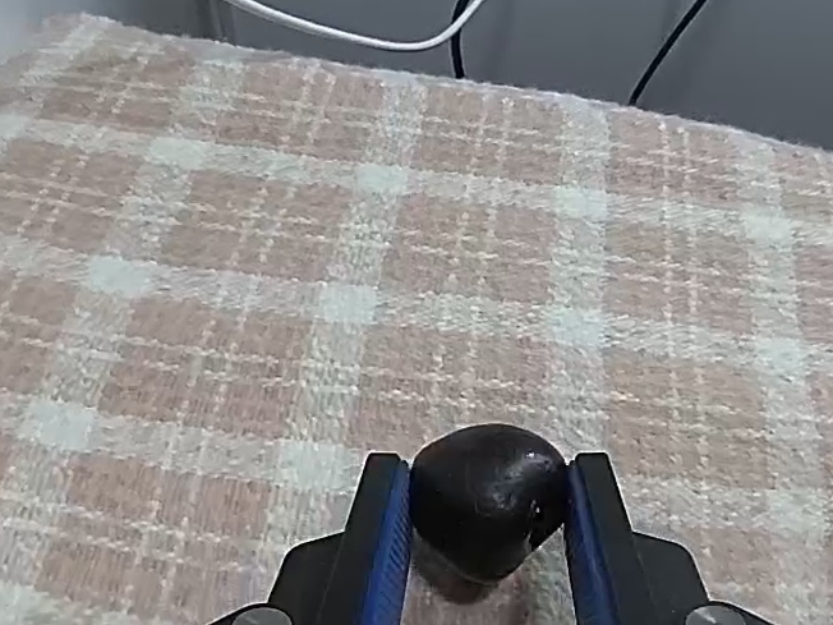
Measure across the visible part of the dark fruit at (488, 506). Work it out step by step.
True size ≈ 2.6 cm
Opposite edges: (488, 423), (488, 587)
Apparent size = 587 − 423 = 164 px
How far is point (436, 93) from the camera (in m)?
0.207
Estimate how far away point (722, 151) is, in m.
0.208
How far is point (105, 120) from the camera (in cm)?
18.3
